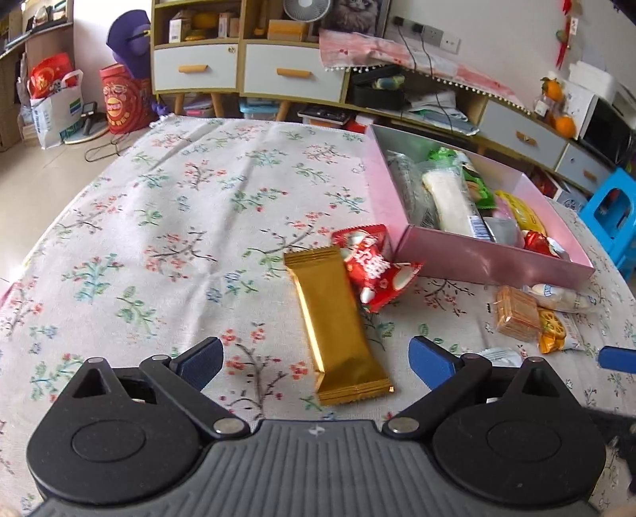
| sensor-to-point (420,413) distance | 0.064 m. |
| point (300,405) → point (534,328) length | 0.181 m. |
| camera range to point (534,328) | 0.178 m. |
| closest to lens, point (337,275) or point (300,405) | Point (300,405). |
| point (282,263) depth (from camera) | 0.208 m. |
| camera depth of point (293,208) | 0.251 m. |
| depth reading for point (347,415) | 0.142 m. |
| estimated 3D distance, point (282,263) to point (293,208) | 0.065 m. |
